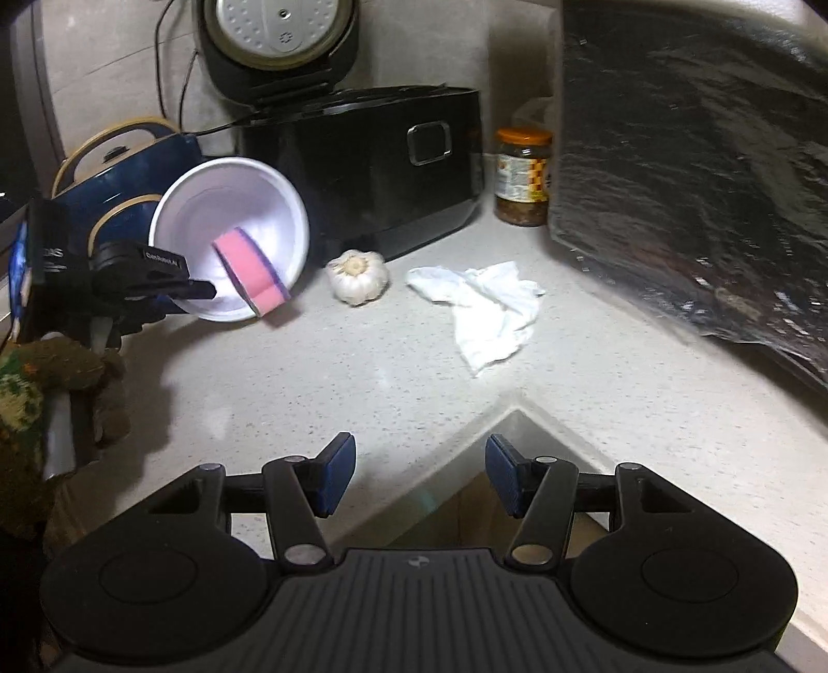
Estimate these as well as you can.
Q: If a laser pointer held at the jar put its dot on the garlic bulb, in which direction across the image was it shining, right or left?
[A] right [B] left
A: B
Q: If someone named the wrong side of the garlic bulb for the jar from the camera's view, which side would the error say: right or left?
[A] left [B] right
A: A
